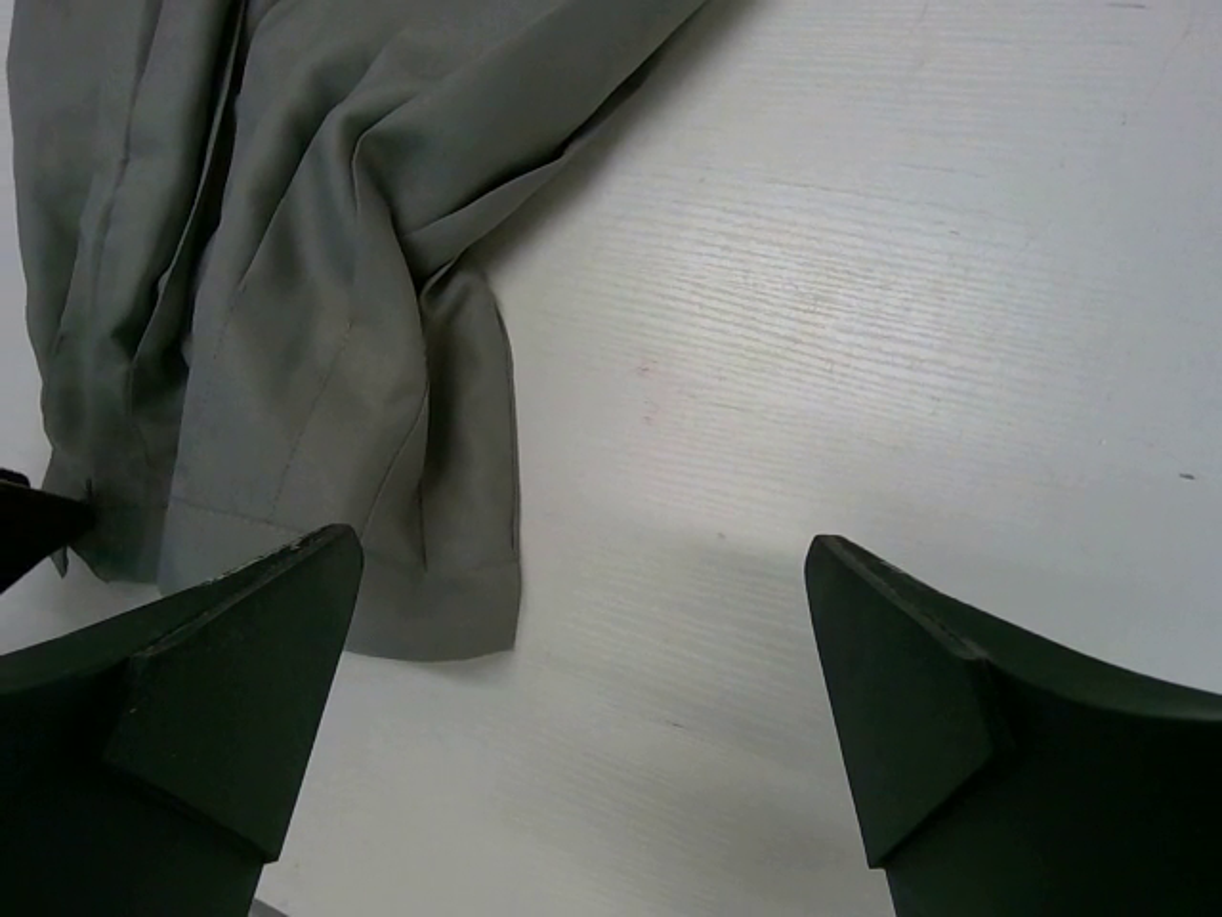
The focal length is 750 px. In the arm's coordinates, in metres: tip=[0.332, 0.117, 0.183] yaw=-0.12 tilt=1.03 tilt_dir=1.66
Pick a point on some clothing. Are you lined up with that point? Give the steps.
Clothing: at (260, 182)
Going straight down, the gripper lands at: (730, 551)
Offset right in the picture ≈ -0.226 m
Offset up in the picture ≈ 0.179 m
Picture right, in the arm's axes = (cos(yaw), sin(yaw)) = (cos(-0.12), sin(-0.12)) = (0.993, -0.120)
Picture up, in the arm's axes = (-sin(yaw), cos(yaw)) = (0.120, 0.993)
Move = offset right × picture right + offset up × picture up = -0.226 × (0.993, -0.120) + 0.179 × (0.120, 0.993) = (-0.203, 0.205) m
Goal = tip + move = (0.332, 0.117) + (-0.203, 0.205) = (0.129, 0.322) m
Length of the move = √((-0.203)² + 0.205²) = 0.289 m
Lined up (within 0.02 m)? 0.289 ≥ 0.02, so no
